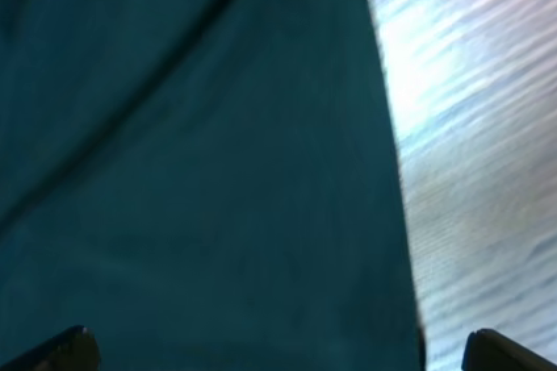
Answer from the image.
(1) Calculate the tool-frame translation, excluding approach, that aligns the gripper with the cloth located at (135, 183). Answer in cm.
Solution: Left: 11.9cm; down: 6.5cm.
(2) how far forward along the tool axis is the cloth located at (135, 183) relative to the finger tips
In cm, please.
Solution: Around 24.7cm.
